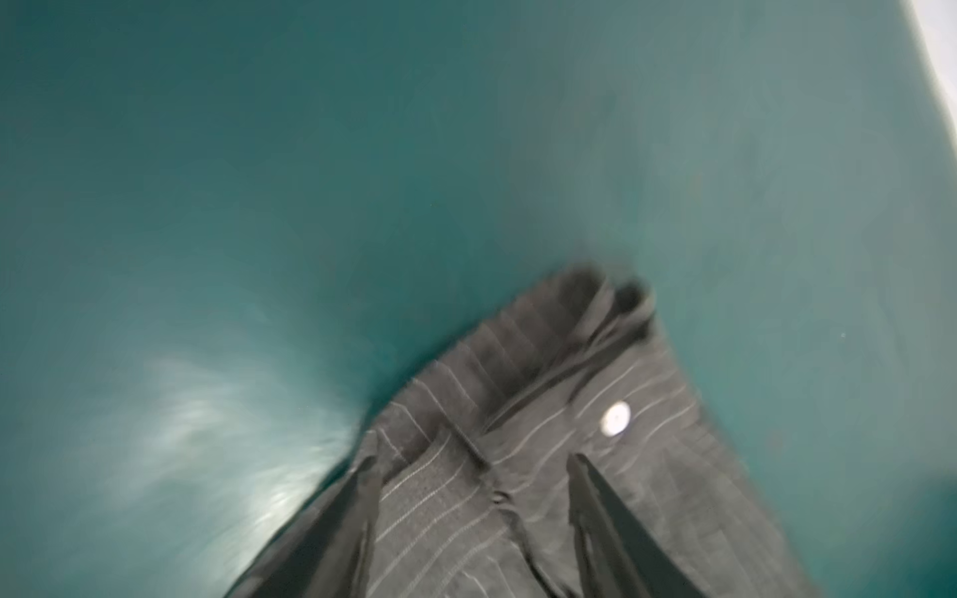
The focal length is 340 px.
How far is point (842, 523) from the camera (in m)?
0.223
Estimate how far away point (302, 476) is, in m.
0.128
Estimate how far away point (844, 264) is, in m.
0.221
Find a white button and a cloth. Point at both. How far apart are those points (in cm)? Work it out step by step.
White button: at (616, 418), depth: about 14.6 cm
Cloth: at (473, 439), depth: about 14.1 cm
Gap in the image plane: about 6.2 cm
Depth gap = 14.6 - 14.1 = 0.5 cm
Straight-line distance = sqrt(gap in the image plane^2 + depth gap^2) = sqrt(6.2^2 + 0.5^2) = 6.2 cm
